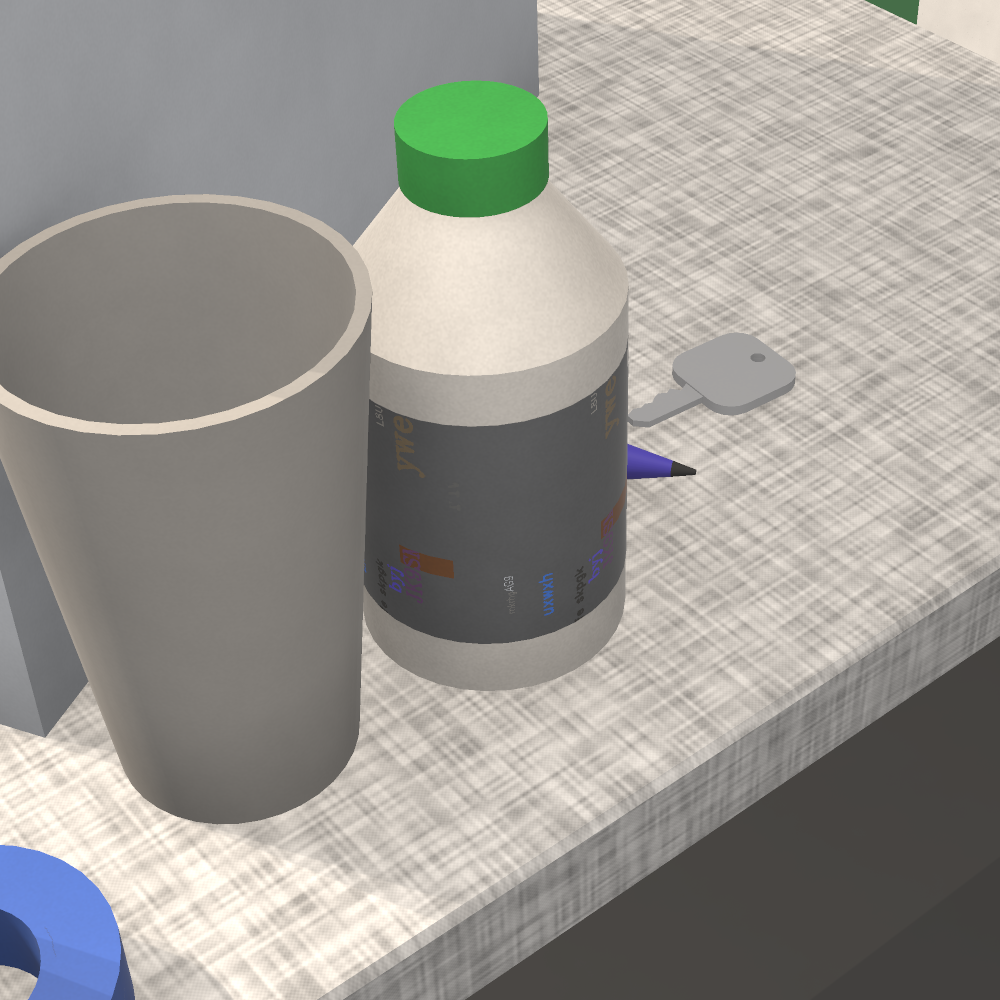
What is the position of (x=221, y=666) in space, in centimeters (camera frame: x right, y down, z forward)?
(-5.4, 3.2, 38.5)

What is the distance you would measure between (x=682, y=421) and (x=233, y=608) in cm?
18.0

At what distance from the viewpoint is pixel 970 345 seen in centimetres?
54.1

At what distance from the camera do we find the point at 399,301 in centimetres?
39.5

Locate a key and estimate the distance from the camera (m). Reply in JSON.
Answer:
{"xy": [721, 379], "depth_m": 0.528}

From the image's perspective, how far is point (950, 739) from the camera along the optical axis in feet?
4.586

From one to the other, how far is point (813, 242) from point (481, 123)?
21.5 cm

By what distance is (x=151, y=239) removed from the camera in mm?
398

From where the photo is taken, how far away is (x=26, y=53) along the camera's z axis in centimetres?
37.7

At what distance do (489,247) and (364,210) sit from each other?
0.520ft

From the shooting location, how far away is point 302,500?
36.5 cm

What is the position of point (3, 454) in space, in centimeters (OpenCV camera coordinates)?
(-9.0, -0.8, 36.4)

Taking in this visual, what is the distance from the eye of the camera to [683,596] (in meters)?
0.471

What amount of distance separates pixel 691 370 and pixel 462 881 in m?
0.176

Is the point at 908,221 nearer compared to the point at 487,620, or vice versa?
the point at 487,620

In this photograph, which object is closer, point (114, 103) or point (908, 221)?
point (114, 103)

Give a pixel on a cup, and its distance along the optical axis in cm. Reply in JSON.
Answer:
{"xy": [204, 511], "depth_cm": 35.4}

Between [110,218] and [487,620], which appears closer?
[110,218]

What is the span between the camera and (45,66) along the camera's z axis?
384 mm
